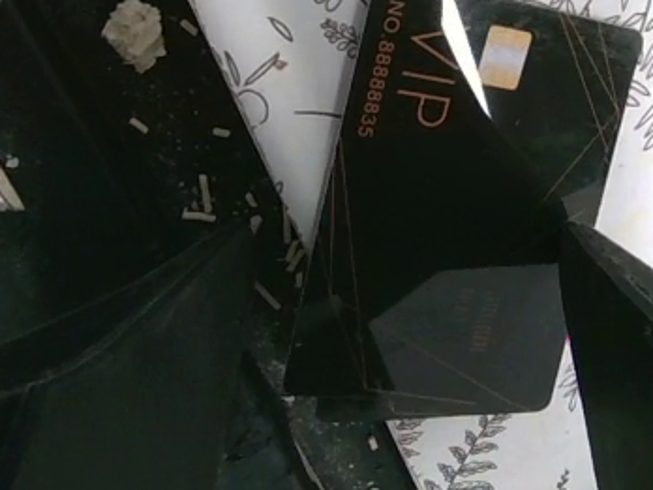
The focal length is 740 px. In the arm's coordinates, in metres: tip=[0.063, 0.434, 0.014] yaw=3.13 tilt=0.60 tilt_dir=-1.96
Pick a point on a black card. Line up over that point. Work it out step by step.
Black card: pixel (479, 126)
Where the gripper would land: (404, 242)
Error right in the image: about 0.014 m
Error up in the image: about 0.025 m
Image right, in the arm's axes = (cos(yaw), sin(yaw)) = (cos(3.13), sin(3.13)) = (-1.000, 0.012)
Image up, in the arm's axes = (-sin(yaw), cos(yaw)) = (-0.012, -1.000)
Move = error right * image right + error up * image up = 0.014 * (-1.000, 0.012) + 0.025 * (-0.012, -1.000) = (-0.014, -0.025) m
New position = tip + move = (0.063, 0.434) + (-0.014, -0.025) = (0.049, 0.409) m
Distance to move = sqrt((-0.014)^2 + (-0.025)^2) = 0.029 m
Lined up to begin with (within 0.02 m)? 0.029 >= 0.02, so no
